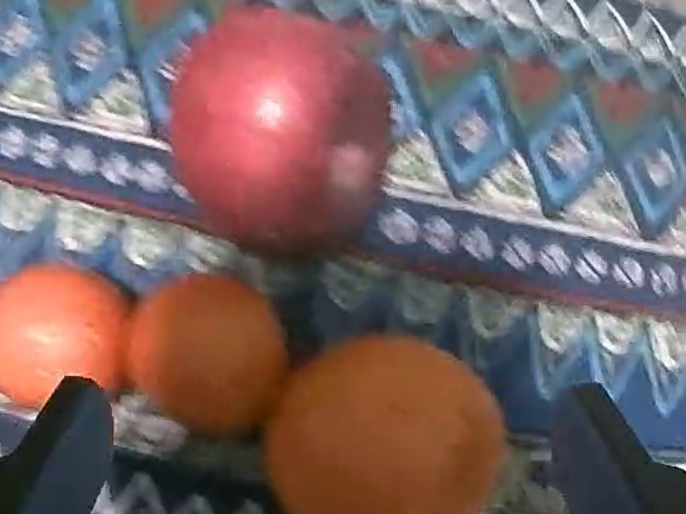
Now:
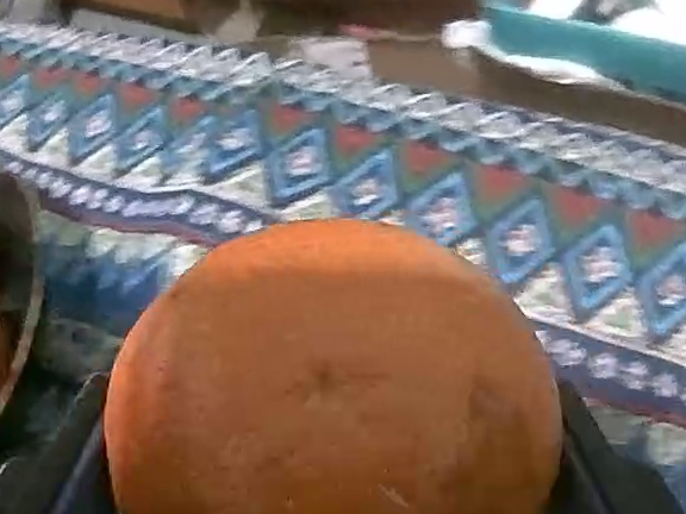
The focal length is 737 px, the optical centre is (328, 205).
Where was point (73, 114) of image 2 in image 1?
out of view
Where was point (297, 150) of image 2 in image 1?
out of view
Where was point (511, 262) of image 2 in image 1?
out of view
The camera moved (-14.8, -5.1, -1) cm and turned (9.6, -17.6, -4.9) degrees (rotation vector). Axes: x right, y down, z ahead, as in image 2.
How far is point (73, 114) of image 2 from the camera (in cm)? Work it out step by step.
Same point in image 1: out of view, so can't triangulate
Estimated depth ~ 40.7 cm
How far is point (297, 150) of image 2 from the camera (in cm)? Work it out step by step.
Same point in image 1: out of view, so can't triangulate
Estimated depth ~ 34.2 cm
